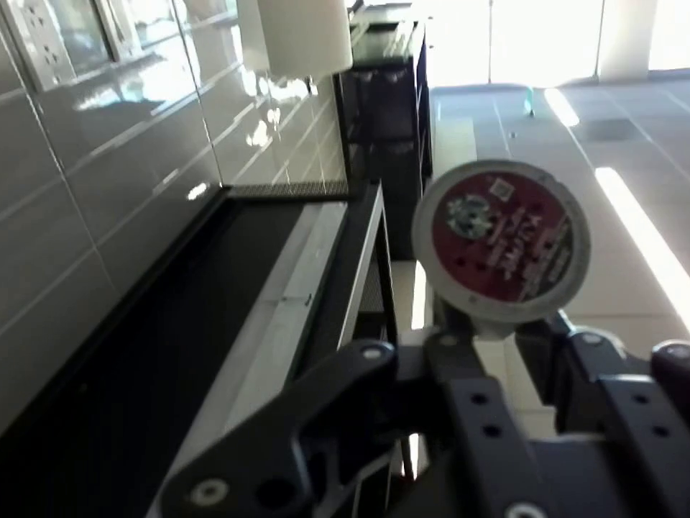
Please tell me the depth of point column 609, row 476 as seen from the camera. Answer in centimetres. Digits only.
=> 8.2
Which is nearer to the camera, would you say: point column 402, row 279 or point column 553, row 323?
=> point column 553, row 323
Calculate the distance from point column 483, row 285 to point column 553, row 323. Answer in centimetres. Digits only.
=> 2.1
